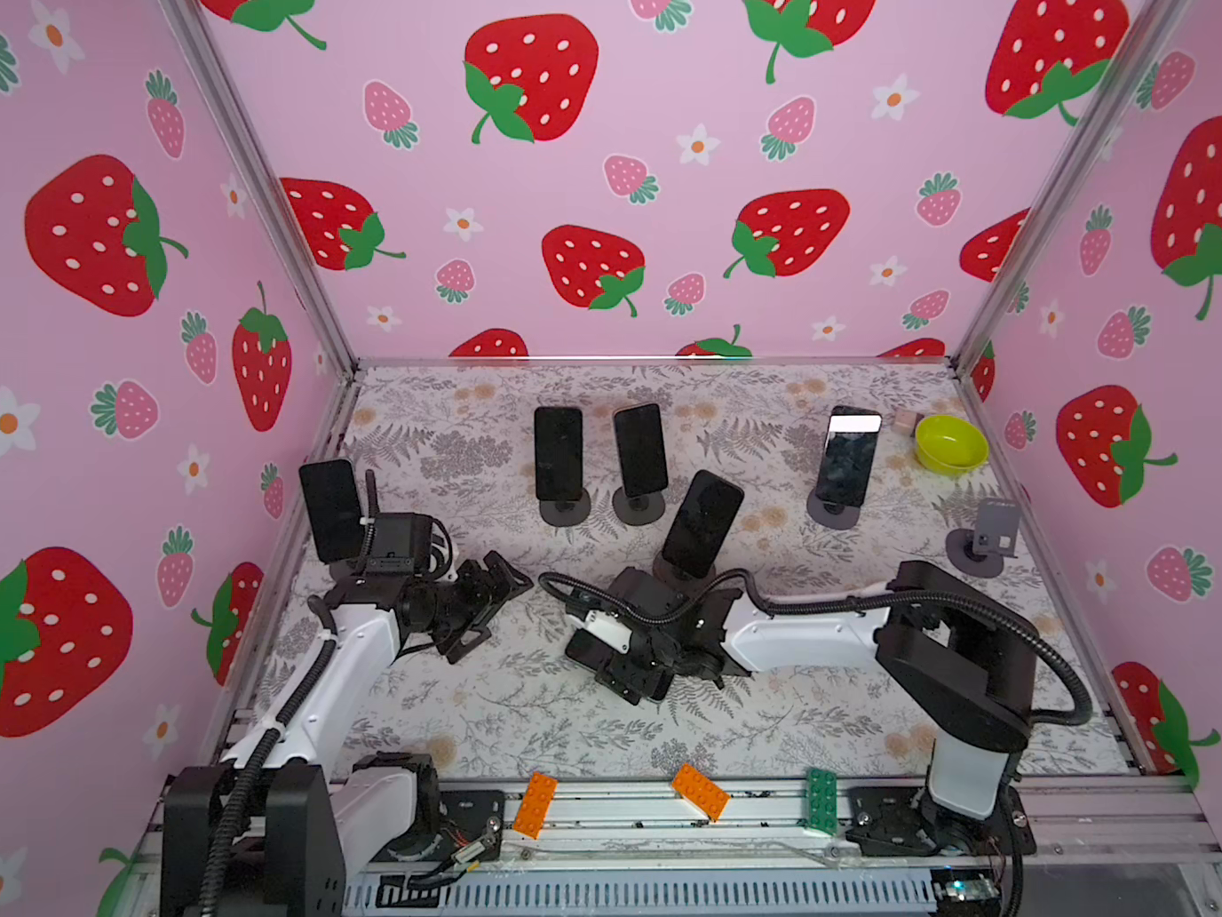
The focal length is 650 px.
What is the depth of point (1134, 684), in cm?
86.4
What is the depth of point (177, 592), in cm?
80.3
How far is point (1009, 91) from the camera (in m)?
0.895
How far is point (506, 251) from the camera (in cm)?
109.7
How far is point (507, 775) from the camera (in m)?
0.794
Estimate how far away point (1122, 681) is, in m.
0.892
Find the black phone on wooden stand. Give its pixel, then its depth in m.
(696, 533), 1.016 m
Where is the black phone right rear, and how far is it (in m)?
(851, 439), 0.959 m
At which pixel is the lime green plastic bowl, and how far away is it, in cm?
(948, 444), 110.4 cm
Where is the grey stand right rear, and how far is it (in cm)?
(835, 516), 102.2 cm
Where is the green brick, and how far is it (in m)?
(821, 785), 0.768 m
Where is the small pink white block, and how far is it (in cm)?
(904, 419), 112.0 cm
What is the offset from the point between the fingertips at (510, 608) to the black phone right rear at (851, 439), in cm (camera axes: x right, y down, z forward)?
48.6, -22.0, 10.5
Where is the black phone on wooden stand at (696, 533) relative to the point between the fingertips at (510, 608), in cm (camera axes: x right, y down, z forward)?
26.4, -7.1, 16.2
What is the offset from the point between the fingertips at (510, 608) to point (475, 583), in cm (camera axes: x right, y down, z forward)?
-2.5, -5.5, -8.9
